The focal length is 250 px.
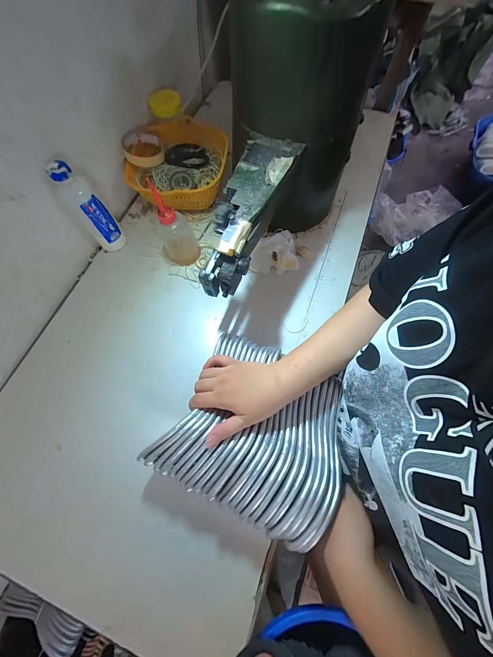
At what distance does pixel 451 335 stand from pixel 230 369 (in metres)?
0.25

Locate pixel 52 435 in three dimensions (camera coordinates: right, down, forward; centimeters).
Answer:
(-31.8, 17.5, 40.7)

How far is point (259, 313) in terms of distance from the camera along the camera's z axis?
0.48 m

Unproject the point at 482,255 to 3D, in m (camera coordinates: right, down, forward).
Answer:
(0.175, -0.054, 0.184)

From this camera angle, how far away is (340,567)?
0.939ft

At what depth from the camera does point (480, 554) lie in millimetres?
147

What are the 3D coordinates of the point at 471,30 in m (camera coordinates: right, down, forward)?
(1.196, -1.581, 1.320)

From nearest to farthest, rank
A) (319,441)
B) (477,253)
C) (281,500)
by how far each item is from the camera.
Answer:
(477,253) < (281,500) < (319,441)

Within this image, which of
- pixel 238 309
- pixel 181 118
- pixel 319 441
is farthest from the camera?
pixel 181 118

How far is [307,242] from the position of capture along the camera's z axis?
0.54 m

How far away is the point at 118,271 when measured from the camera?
1.713 ft

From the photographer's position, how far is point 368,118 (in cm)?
66.5

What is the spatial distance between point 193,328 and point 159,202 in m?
0.22

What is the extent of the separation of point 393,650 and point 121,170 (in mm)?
810

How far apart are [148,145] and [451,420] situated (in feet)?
2.28

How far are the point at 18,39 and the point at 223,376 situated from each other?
0.52m

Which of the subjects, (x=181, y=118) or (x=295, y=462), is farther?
(x=181, y=118)

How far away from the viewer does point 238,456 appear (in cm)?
32.8

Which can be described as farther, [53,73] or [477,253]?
[53,73]

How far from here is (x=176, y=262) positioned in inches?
20.33

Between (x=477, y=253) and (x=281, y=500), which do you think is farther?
(x=281, y=500)

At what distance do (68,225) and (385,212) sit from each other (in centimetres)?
150.7

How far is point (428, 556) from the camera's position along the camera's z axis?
0.18m
